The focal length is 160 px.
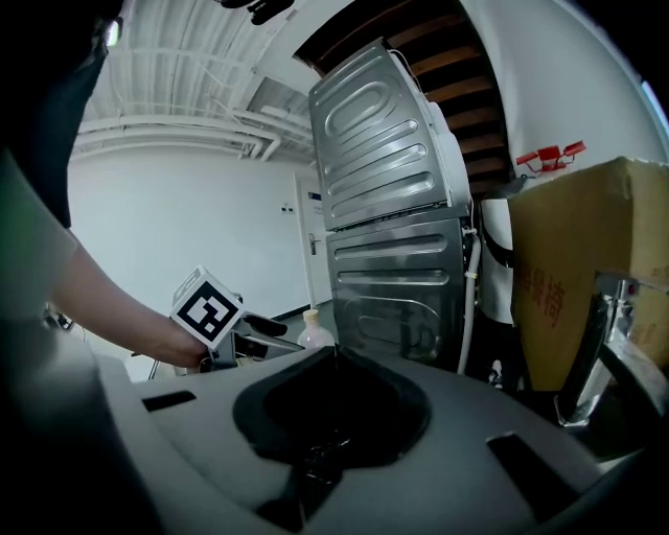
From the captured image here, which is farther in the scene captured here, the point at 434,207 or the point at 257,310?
the point at 257,310

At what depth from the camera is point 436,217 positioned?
14.86 inches

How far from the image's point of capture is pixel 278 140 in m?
1.576

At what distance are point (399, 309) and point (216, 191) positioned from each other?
7.224ft

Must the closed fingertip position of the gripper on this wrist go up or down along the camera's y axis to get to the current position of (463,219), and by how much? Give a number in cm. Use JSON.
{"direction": "up", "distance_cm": 17.7}

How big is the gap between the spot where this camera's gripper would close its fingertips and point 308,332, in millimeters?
210

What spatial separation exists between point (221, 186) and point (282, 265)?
129.9cm

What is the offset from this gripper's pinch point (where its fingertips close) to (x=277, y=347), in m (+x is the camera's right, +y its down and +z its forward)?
(-0.076, 0.060, 0.094)

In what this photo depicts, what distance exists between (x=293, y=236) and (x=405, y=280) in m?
2.003

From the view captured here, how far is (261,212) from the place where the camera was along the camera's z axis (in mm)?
1912

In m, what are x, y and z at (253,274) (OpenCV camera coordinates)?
(-1.039, 0.089, 1.840)

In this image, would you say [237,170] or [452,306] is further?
[237,170]

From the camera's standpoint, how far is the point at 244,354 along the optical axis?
180 millimetres

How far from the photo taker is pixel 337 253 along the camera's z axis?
64.7 centimetres

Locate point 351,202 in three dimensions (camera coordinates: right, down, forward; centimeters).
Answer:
(5.6, -23.9, 55.4)

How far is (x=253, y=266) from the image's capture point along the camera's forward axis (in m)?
1.842

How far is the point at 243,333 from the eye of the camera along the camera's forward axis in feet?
0.580

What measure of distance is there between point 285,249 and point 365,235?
1.803m

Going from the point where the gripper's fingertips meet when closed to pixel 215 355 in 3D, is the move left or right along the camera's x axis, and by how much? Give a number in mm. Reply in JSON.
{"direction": "left", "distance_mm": 142}

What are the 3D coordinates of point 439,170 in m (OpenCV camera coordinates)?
(0.279, -0.262, 0.345)

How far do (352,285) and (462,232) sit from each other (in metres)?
0.414

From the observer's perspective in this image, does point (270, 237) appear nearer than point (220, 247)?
No

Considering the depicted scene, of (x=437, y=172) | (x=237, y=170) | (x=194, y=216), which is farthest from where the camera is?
(x=237, y=170)

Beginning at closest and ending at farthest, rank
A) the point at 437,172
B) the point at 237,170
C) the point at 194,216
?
the point at 437,172, the point at 194,216, the point at 237,170

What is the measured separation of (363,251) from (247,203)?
1.898 metres

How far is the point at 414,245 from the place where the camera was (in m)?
0.434

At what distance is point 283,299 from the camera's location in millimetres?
2105
